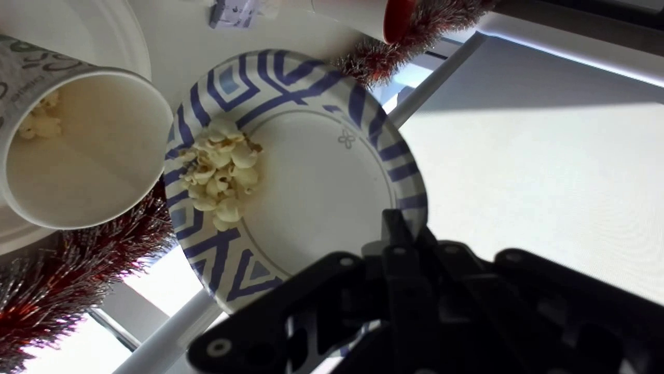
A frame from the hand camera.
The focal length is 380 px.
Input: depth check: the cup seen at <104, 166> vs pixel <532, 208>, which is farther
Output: pixel <532, 208>
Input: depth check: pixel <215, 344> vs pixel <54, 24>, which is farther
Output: pixel <54, 24>
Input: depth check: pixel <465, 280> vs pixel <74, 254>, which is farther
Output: pixel <74, 254>
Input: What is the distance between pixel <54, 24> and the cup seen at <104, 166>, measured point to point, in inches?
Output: 4.1 in
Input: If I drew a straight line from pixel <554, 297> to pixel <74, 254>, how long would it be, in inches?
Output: 13.3 in
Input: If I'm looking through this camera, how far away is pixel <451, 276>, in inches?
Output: 4.4 in
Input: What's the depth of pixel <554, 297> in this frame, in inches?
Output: 4.2 in
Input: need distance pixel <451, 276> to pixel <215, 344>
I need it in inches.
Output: 2.7 in
